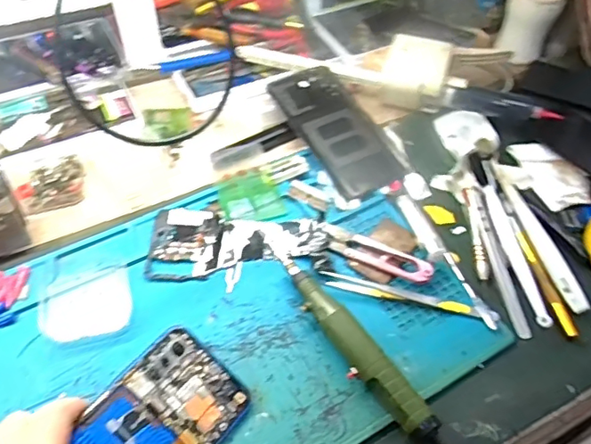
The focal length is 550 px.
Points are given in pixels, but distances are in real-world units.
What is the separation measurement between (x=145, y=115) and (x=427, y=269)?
32.0cm

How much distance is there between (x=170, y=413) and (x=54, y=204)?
227 mm

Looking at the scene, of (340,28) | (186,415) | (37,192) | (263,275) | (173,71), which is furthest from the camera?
(340,28)

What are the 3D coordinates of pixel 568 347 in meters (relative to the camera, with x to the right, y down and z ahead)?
(0.199, 0.091, 0.403)

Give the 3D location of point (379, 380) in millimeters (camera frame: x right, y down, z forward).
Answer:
(55, 103, 359)

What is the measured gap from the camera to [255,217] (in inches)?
18.39

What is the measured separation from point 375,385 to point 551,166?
28.4 cm

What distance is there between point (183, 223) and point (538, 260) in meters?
0.29

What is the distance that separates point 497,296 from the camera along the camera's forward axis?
42.7 cm

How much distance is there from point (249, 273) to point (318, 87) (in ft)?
0.73

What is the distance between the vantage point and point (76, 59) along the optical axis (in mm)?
584

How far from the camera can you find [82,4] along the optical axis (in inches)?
21.26

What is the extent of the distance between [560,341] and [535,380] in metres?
0.04

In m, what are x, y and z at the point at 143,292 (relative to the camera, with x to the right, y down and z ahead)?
(-0.115, 0.054, 0.418)

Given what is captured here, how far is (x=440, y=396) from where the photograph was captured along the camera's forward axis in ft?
1.25

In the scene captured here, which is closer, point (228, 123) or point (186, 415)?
point (186, 415)

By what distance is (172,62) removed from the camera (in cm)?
58.8

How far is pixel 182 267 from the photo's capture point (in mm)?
436

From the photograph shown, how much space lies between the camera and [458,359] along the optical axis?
0.39 metres

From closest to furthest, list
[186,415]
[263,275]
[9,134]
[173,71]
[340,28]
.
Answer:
[186,415], [263,275], [9,134], [173,71], [340,28]

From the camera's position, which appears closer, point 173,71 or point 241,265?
point 241,265

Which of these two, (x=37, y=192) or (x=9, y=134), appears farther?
(x=9, y=134)

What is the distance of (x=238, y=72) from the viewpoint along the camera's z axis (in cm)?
61.2
